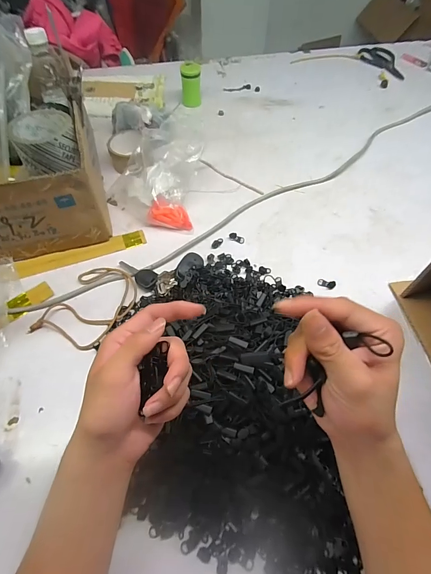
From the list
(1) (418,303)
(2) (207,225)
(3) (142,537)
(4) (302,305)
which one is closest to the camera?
(4) (302,305)

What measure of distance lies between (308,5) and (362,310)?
2.76m

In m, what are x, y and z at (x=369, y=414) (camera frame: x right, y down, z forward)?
(0.097, 0.081, 0.202)

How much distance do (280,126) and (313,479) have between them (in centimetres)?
71.6

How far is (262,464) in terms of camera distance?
1.129ft

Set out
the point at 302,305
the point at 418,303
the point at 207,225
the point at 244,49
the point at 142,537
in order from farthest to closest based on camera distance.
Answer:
the point at 244,49
the point at 207,225
the point at 418,303
the point at 142,537
the point at 302,305

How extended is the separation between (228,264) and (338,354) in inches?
13.61

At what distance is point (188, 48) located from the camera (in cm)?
186.9

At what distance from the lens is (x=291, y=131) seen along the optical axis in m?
0.74

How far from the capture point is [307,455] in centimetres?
34.7

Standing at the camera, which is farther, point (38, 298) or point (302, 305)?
point (38, 298)

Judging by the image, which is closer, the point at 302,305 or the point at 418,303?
the point at 302,305

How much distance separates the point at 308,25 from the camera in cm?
220.5

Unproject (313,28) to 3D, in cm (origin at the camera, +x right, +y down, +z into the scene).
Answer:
(68.3, -179.5, 221.6)

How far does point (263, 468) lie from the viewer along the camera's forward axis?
34.3cm

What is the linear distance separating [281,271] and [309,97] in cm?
56.4

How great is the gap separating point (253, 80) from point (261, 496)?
0.94 meters

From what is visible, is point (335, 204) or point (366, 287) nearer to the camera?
point (366, 287)

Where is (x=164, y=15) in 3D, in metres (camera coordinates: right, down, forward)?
(-0.245, -1.317, 1.546)

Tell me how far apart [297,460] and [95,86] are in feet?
3.11

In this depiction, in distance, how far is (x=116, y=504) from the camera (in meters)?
0.24

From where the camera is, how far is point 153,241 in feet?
1.84

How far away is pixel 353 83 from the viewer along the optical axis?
859 mm
